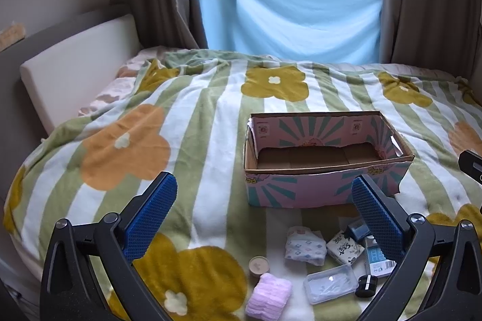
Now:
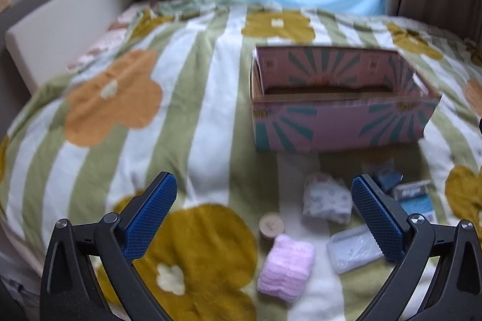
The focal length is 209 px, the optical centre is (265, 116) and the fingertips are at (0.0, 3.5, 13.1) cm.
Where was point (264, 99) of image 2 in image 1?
[255, 167]
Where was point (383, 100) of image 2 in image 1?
[356, 166]
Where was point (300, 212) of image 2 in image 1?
[283, 256]
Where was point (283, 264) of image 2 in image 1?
[265, 294]
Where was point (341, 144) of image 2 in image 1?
[319, 202]
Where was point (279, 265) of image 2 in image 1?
[262, 295]
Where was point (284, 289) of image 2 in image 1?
[265, 313]
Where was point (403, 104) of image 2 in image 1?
[375, 168]
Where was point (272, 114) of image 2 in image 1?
[260, 180]
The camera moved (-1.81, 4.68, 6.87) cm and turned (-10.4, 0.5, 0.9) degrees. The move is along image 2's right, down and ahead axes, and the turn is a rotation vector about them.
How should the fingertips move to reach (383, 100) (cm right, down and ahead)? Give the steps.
Match in image 1: (356, 166)
Lens distortion: too large to triangulate
Estimated depth: about 25.2 cm
Right of the camera: about 16.2 cm
Down from the camera: about -2.2 cm
Offset = (right, down, depth) - fingertips = (16.2, -2.2, 25.2) - (0.0, 3.5, 13.1) = (16.2, -5.7, 12.1) cm
If I closed now, would that point be between the fingertips? no
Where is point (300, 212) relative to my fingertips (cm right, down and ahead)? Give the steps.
Match in image 1: (283, 256)
Lens distortion: large, but it has little effect on this depth
With the camera's turn undone = (283, 256) rotated by (10.4, -0.5, -0.9) degrees = (281, 206)
Parallax in x = 281 - 300 = -19 px
Pixels from centre = 281 - 265 = 16 px
Depth = (focal length * move right - pixels from centre * move ahead) / parallax = (209 * (-1.81) - 16 * 6.87) / (-19) = (-378.29 - 109.92) / (-19) = -488.21 / (-19) = 25.7 cm
Right of the camera: about 4.8 cm
Down from the camera: about 13.0 cm
Offset = (right, down, depth) - fingertips = (4.8, 13.0, 25.7) - (0.0, 3.5, 13.1) = (4.8, 9.5, 12.6) cm
If I closed now, would that point be between the fingertips? no
